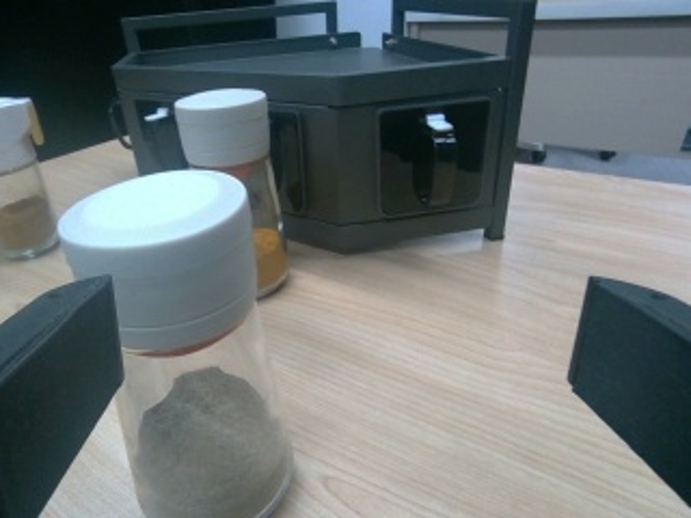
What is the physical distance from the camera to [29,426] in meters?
0.06

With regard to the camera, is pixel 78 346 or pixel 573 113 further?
pixel 573 113

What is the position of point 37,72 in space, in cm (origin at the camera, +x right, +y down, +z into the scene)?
(-71.0, -43.3, 101.8)

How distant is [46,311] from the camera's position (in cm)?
7.2

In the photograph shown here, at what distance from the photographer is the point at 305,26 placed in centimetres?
190.1

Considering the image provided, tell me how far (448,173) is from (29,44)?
109.5cm

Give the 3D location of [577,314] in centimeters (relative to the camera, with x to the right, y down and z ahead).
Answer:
(15.2, 3.6, 32.5)

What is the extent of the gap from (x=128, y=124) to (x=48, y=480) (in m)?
0.49

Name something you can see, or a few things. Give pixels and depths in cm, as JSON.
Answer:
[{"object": "grey spice jar", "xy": [191, 346], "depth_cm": 14.6}]

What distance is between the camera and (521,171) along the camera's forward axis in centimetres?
56.0

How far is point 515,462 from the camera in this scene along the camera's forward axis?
8.97 inches

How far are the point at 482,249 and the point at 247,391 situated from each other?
0.944 ft

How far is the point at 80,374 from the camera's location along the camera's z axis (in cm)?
7.5

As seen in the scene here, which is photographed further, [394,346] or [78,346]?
[394,346]

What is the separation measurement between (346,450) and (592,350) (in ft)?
0.56

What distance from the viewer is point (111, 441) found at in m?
0.24

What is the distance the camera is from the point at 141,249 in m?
0.12
